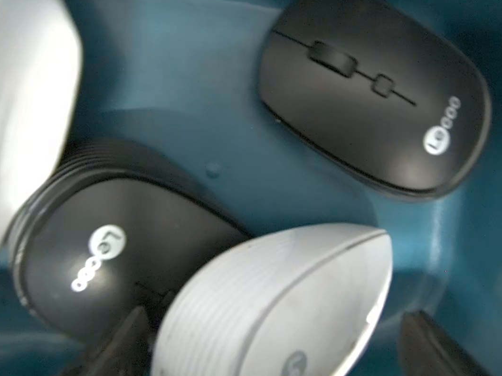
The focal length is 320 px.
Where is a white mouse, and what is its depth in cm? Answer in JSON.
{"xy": [270, 321], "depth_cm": 7.9}
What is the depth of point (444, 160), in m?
0.113
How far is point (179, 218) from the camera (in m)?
0.099
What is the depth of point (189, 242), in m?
0.101
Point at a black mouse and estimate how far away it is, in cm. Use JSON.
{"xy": [372, 88], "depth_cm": 10.9}
